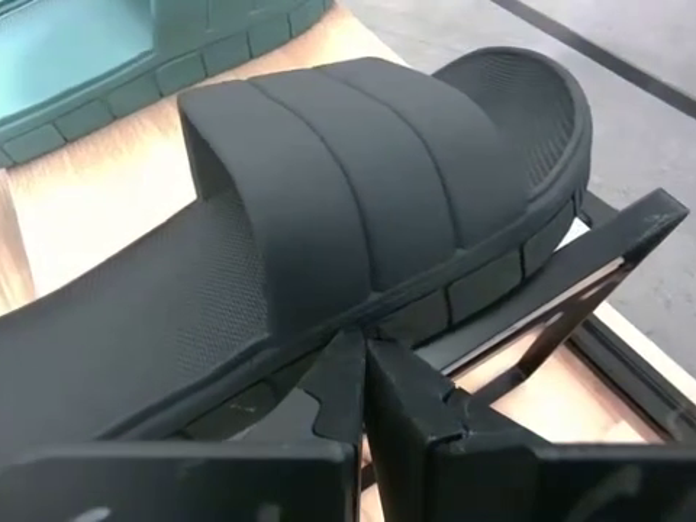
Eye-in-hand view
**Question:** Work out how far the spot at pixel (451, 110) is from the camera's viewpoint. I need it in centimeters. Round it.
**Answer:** 12 centimeters.

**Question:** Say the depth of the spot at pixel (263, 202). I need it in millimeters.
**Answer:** 99 millimeters.

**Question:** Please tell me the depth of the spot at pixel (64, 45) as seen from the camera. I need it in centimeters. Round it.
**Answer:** 22 centimeters.

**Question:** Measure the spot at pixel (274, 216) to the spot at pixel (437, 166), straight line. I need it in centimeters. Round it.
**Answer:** 4 centimeters.

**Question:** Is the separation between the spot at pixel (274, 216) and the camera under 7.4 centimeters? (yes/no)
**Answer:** No.

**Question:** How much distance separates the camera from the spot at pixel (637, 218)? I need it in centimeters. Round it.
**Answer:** 15 centimeters.

